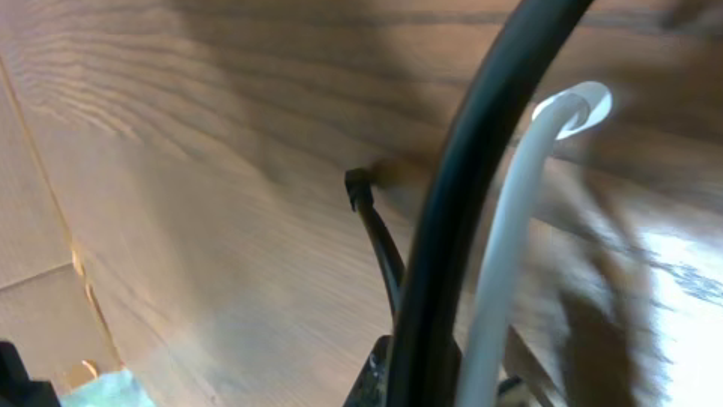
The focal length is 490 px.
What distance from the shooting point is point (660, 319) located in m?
0.104

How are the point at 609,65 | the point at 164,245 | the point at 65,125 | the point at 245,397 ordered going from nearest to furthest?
the point at 609,65
the point at 245,397
the point at 164,245
the point at 65,125

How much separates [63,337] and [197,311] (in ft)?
1.962

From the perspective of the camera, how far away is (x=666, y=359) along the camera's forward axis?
0.106 meters

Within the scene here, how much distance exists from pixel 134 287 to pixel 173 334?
10.3cm

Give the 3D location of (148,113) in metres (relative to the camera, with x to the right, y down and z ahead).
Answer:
(-0.136, -0.058, 0.326)

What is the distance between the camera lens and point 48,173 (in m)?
0.759

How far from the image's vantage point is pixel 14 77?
706 mm

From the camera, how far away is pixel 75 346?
2.844 ft

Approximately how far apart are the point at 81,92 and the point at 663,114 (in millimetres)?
466

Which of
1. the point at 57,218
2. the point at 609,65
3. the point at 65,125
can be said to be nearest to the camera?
the point at 609,65

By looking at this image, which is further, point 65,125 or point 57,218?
point 57,218

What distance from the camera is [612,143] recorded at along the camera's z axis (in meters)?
0.100

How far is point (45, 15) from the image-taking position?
44.4 cm

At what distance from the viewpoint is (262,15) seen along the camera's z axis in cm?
18.6

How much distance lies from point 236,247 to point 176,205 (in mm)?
85

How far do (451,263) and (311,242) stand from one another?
0.512 feet

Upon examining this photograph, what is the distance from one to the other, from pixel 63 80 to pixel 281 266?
36.1 cm

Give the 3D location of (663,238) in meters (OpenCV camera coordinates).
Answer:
(0.064, 0.007, 0.098)

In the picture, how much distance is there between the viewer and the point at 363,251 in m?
0.188

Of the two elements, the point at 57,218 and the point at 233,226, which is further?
the point at 57,218

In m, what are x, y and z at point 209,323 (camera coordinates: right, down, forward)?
(-0.116, 0.093, 0.386)

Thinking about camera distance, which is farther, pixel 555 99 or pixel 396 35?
pixel 396 35
